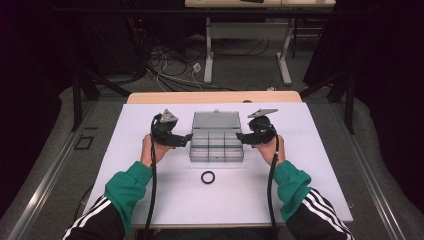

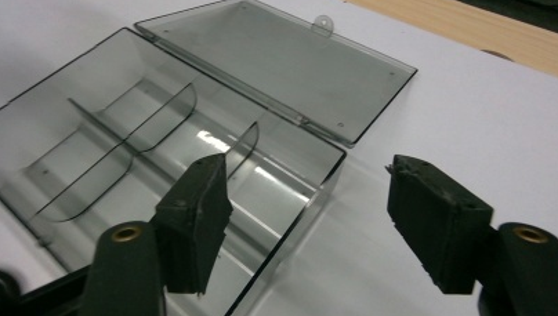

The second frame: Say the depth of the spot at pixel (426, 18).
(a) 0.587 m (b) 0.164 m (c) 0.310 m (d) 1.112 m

c

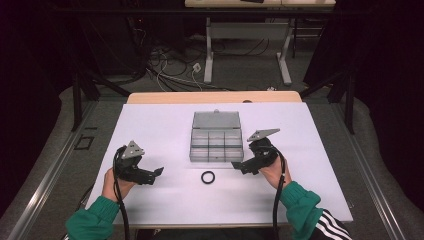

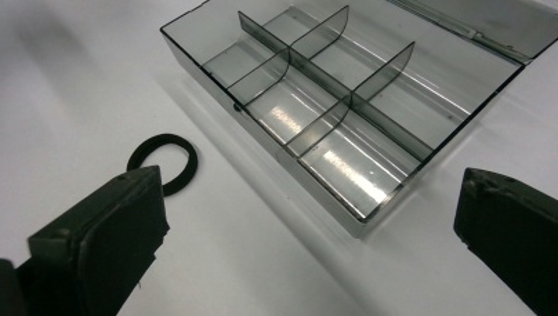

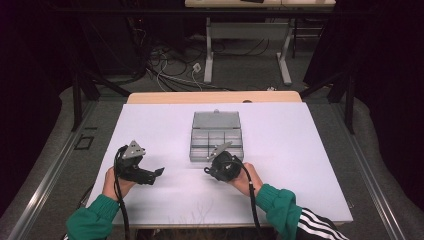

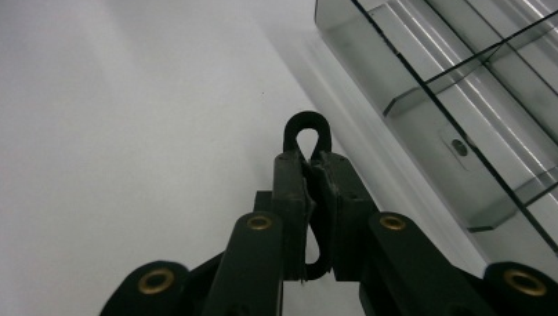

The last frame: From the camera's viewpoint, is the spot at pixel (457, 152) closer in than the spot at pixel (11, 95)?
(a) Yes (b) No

a

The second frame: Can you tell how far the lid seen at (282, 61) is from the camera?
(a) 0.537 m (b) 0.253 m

b

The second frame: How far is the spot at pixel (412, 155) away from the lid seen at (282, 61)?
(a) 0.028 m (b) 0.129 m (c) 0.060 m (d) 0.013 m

b

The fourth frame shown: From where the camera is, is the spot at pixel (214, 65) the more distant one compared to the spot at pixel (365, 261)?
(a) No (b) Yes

b

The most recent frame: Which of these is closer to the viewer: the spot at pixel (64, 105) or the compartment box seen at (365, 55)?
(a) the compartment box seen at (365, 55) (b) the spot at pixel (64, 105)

a

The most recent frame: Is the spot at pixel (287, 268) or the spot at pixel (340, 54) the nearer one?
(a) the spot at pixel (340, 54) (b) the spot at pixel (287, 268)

b

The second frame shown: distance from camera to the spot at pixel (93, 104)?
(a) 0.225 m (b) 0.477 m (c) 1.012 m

a

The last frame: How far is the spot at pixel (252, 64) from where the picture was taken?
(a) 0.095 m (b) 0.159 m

b

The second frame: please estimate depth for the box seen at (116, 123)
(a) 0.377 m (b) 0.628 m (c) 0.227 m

c

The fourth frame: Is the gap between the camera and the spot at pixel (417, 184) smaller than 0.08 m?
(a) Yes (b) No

b

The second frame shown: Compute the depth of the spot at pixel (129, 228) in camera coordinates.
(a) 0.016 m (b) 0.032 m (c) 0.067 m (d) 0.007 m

c

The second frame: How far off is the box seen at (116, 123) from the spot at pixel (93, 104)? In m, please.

0.022 m

